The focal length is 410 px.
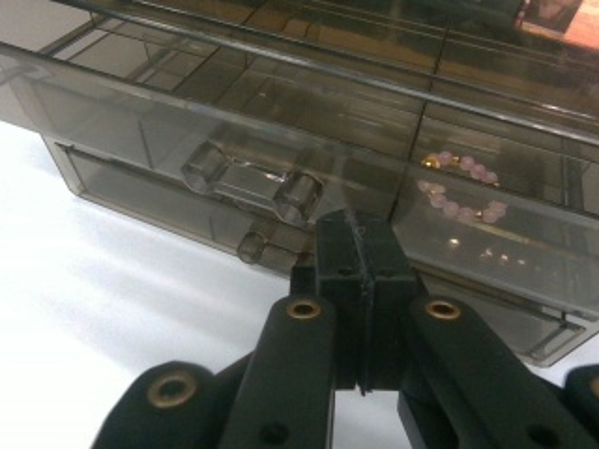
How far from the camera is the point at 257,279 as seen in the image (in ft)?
0.603

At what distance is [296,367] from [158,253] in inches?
5.82

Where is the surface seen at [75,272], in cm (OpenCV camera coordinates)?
(-10.0, 2.1, 18.3)

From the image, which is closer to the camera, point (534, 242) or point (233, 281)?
point (534, 242)

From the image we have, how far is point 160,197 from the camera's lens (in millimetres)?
182

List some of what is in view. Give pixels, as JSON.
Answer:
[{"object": "pink bead bracelet", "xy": [459, 188]}, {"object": "clear bar handle", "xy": [251, 178]}]

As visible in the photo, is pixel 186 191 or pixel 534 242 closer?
pixel 534 242

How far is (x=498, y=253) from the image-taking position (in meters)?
0.093

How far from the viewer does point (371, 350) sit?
3.08 inches

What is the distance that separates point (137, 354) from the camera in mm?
161

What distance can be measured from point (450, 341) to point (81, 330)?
154 mm

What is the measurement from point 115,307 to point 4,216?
82 millimetres

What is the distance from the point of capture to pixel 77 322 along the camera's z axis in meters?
0.168

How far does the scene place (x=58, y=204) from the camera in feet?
0.676

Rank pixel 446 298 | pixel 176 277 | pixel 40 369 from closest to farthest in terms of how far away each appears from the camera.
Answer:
pixel 446 298 < pixel 40 369 < pixel 176 277

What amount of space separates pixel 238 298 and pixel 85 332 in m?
0.063

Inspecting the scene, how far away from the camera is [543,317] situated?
0.466 feet

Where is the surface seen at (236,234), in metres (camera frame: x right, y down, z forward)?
(-0.027, 0.004, 0.178)
